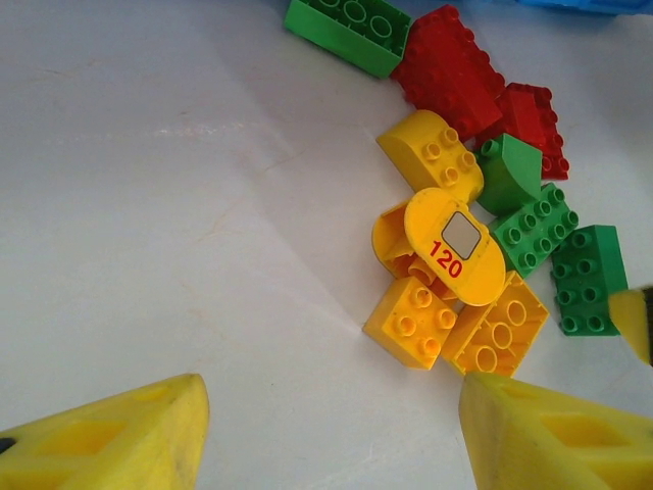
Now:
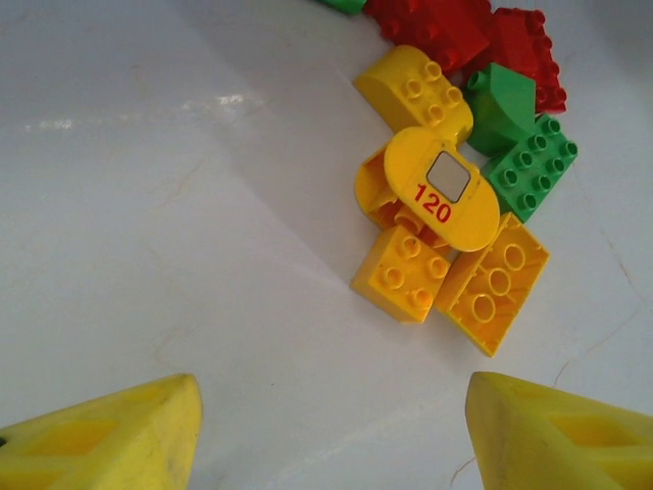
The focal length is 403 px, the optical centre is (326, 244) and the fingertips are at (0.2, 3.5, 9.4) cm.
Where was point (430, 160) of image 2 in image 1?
[445, 219]
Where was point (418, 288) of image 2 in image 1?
[428, 337]
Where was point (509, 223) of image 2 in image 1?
[513, 280]
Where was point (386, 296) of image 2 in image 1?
[397, 342]
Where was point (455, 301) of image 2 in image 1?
[461, 351]
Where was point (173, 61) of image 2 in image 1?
[218, 111]
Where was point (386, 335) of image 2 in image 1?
[394, 379]
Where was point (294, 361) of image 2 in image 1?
[305, 397]
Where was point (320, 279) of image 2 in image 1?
[336, 320]
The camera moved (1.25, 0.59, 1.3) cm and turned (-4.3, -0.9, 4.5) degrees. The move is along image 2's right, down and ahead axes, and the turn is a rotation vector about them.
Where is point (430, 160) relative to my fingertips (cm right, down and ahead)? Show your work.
Match in image 1: (445, 219)
Lens distortion: small
Corrected for the turn = (445, 219) rotated by (4.3, 0.9, -4.5) degrees = (449, 179)
Parallax in x = 449 − 430 = 19 px
Pixels from centre = 449 − 326 = 123 px
Depth = (focal length × move right − pixels from centre × move ahead) ÷ parallax = (403 × 1.25 − 123 × 1.3) ÷ 19 = (503.75 − 159.9) ÷ 19 = 343.85 ÷ 19 = 18.1 cm
Right of the camera = (x − centre x) × depth ÷ focal length = (430 − 326) × 18.1 ÷ 403 = 4.7 cm
Down from the camera = (y − centre y) × depth ÷ focal length = (160 − 244) × 18.1 ÷ 403 = -3.8 cm
From the fingertips = (right, down, depth) − fingertips = (4.7, -3.8, 18.1) − (0.2, 3.5, 9.4) = (4.5, -7.3, 8.7) cm
Would closing now pinch that exact spot? no
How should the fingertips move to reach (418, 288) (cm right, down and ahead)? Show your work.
Match in image 1: (428, 337)
Lens distortion: small
Corrected for the turn = (428, 337) rotated by (4.3, 0.9, -4.5) degrees = (439, 298)
Parallax in x = 439 − 418 = 21 px
Pixels from centre = 439 − 326 = 113 px
Depth = (focal length × move right − pixels from centre × move ahead) ÷ parallax = (403 × 1.25 − 113 × 1.3) ÷ 21 = (503.75 − 146.9) ÷ 21 = 356.85 ÷ 21 = 17.0 cm
Right of the camera = (x − centre x) × depth ÷ focal length = (418 − 326) × 17.0 ÷ 403 = 3.9 cm
Down from the camera = (y − centre y) × depth ÷ focal length = (288 − 244) × 17.0 ÷ 403 = 1.9 cm
From the fingertips = (right, down, depth) − fingertips = (3.9, 1.9, 17.0) − (0.2, 3.5, 9.4) = (3.7, -1.6, 7.6) cm
Would closing now pinch that exact spot? no
